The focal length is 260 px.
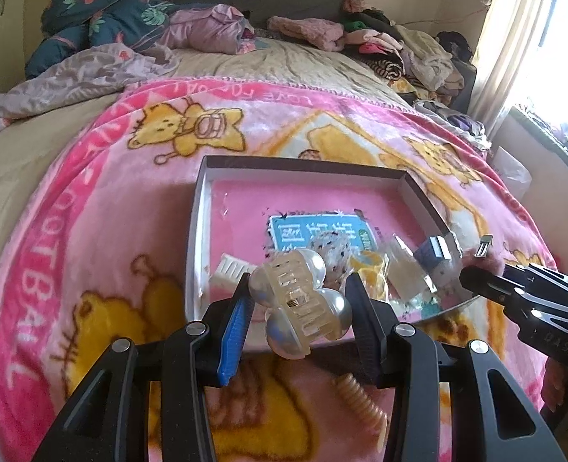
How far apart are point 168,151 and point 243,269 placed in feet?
0.802

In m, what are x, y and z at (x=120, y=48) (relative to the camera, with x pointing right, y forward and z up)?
(-0.550, 0.555, 0.581)

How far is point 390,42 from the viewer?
120.4cm

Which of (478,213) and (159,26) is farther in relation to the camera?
(159,26)

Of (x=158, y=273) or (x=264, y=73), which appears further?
(x=264, y=73)

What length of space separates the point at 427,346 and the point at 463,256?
0.130 m

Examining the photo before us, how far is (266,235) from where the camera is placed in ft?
0.913

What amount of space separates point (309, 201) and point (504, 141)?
180.9cm

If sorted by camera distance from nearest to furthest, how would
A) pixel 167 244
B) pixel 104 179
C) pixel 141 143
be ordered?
1. pixel 167 244
2. pixel 104 179
3. pixel 141 143

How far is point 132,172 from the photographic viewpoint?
0.304 metres

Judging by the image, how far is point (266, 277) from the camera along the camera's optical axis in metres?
0.103

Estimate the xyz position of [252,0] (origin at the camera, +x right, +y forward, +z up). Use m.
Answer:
(-0.249, 1.229, 1.565)

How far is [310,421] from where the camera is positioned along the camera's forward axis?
165 millimetres

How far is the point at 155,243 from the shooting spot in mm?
239

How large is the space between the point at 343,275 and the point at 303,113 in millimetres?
406

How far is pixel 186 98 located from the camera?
17.72 inches

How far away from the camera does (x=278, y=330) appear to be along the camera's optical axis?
0.094 meters

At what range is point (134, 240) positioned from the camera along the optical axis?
9.31 inches

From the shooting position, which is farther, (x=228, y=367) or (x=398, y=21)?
(x=398, y=21)

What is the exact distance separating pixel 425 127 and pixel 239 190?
0.642 metres

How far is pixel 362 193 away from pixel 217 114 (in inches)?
12.00

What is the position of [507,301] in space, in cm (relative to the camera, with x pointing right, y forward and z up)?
(14.7, 11.8, -5.0)

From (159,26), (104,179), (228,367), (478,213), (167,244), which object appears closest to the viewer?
(228,367)
